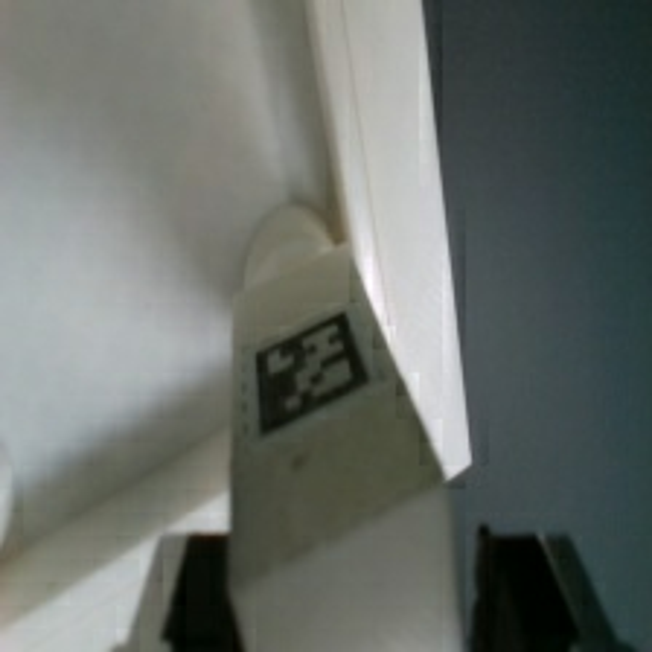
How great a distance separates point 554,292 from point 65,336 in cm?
17.6

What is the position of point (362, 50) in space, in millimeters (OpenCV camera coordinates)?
(8, -40, 122)

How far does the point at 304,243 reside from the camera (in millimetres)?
135

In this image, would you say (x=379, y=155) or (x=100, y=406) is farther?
(x=100, y=406)

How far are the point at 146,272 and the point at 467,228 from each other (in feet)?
0.37

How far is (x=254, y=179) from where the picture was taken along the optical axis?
14.9 cm

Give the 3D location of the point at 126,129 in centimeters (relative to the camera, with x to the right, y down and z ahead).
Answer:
(-6.2, -3.3, 14.0)

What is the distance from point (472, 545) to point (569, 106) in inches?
4.12

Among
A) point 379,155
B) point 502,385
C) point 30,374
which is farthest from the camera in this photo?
point 502,385

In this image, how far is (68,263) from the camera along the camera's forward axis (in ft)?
0.47

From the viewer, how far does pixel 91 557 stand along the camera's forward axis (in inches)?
5.66

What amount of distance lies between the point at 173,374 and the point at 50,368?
1.48 inches

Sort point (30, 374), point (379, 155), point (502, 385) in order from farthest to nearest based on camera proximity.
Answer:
point (502, 385), point (30, 374), point (379, 155)

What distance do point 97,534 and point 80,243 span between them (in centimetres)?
5.3

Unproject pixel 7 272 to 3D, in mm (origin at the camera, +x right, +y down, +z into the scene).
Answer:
(-100, -8, 142)

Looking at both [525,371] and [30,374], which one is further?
[525,371]

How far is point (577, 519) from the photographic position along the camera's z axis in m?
0.20

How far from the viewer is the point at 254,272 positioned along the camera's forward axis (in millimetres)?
141

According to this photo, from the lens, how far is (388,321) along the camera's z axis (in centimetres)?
13.8

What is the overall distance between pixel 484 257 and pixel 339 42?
81mm

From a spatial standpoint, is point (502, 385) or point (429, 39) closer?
point (429, 39)

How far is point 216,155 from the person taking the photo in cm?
14.6

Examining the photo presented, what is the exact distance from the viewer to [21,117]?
0.442ft
